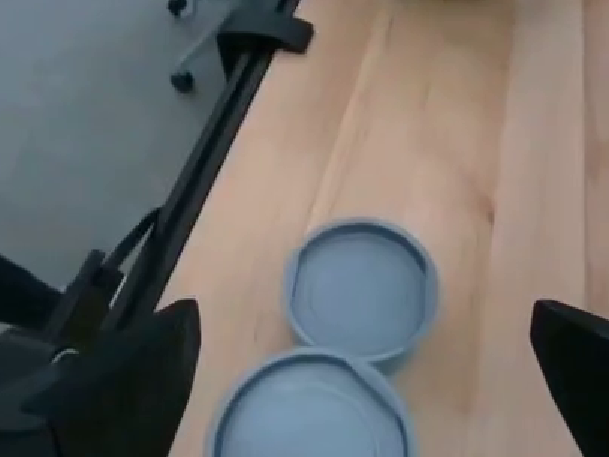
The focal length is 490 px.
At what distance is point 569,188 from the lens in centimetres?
25.5

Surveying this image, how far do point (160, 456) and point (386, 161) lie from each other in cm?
21.2

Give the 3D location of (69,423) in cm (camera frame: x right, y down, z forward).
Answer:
(-3.0, 2.5, 6.2)

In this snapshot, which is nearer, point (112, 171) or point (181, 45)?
point (112, 171)

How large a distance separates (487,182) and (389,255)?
0.089 meters

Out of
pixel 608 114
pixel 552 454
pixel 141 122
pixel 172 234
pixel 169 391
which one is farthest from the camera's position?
pixel 141 122

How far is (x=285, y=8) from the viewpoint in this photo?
13.66 inches

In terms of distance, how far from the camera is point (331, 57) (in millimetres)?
318

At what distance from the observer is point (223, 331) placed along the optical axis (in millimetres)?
225

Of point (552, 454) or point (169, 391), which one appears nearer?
point (169, 391)

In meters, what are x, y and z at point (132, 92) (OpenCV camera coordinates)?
(-0.512, -0.407, 1.480)

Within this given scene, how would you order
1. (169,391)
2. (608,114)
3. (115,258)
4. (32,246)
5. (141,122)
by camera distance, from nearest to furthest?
(169,391), (115,258), (608,114), (32,246), (141,122)

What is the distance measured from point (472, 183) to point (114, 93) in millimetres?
1436

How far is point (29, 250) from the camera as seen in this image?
1204 mm

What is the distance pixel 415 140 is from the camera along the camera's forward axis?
0.911 ft

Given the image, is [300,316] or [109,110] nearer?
[300,316]

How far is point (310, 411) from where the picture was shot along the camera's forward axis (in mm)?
157

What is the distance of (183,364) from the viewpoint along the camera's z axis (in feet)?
0.320

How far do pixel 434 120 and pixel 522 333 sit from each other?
0.133 metres

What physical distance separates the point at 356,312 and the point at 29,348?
0.119m

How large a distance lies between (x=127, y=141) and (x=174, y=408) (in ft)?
4.554

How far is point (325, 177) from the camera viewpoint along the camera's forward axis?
267 mm

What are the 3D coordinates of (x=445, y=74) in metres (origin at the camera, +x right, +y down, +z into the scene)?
(0.089, -0.097, 0.304)
